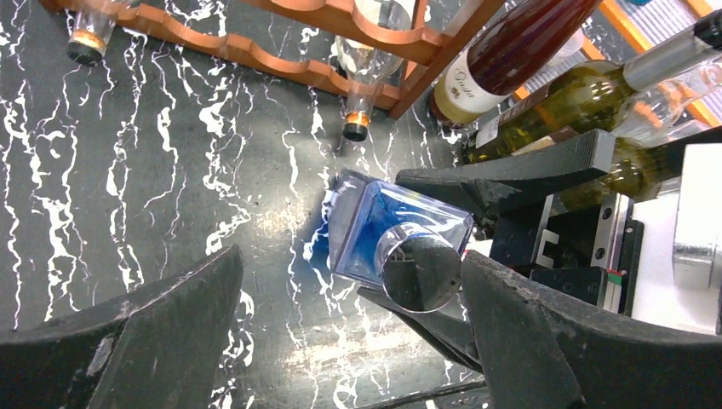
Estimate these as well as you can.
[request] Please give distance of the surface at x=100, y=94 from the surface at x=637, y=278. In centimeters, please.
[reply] That's roughly 50.3 cm.
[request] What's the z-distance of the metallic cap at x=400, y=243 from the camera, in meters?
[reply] Looks like 0.155 m.
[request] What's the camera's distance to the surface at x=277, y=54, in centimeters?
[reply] 47.1 cm or so.
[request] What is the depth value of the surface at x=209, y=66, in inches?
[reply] Approximately 17.5 in.
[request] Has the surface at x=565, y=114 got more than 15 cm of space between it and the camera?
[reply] Yes.
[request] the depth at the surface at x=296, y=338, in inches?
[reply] About 16.4 in from the camera.
